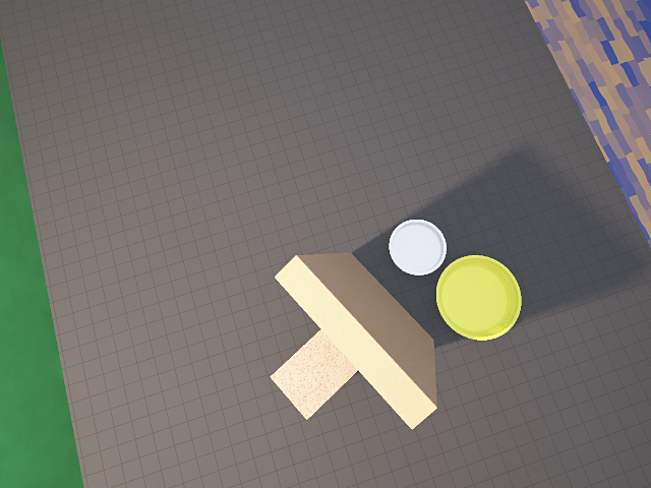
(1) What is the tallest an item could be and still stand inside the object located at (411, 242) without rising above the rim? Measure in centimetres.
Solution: 0.9 cm
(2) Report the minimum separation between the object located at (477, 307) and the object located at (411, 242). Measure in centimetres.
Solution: 0.8 cm
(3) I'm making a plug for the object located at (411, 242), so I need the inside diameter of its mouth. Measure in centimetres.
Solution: 6.6 cm
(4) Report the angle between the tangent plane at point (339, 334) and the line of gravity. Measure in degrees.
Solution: 72°
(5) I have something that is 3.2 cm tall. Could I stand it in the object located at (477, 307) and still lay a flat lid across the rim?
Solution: no
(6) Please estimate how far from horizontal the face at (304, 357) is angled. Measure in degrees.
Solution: 0°
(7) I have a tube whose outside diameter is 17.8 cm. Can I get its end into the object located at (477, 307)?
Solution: no
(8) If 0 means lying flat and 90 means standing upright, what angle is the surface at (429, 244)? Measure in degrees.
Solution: 0°
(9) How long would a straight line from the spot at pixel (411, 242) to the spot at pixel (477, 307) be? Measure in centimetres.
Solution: 11.5 cm
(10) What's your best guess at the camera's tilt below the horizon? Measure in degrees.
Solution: 77°
